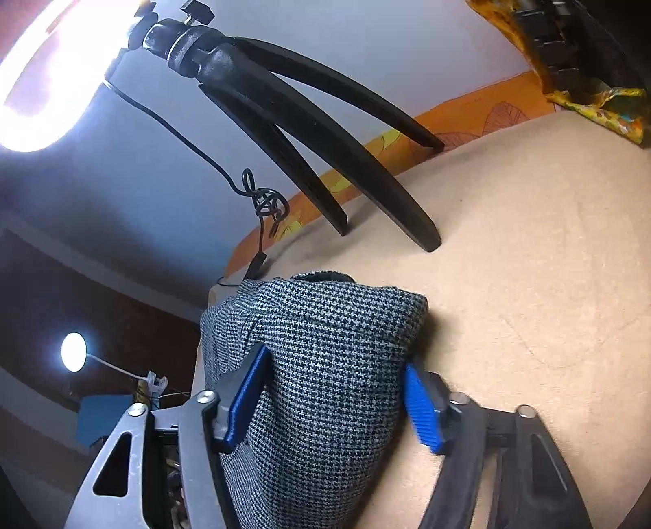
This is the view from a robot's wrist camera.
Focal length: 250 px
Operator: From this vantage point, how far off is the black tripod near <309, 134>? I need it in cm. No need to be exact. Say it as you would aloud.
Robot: ten centimetres
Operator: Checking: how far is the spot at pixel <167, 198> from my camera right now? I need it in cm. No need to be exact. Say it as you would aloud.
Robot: thirty-nine centimetres
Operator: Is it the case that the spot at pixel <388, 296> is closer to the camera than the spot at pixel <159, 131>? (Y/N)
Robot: Y
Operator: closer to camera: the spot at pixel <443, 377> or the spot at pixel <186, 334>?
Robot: the spot at pixel <443, 377>
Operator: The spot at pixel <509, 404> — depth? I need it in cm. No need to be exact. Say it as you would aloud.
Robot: seven centimetres
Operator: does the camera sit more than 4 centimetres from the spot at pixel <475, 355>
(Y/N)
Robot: Y
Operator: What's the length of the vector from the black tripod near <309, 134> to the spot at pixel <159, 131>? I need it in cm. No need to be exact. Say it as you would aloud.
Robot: twenty-nine centimetres
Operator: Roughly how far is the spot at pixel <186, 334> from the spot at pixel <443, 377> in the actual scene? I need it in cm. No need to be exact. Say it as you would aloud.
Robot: one hundred seventy-two centimetres
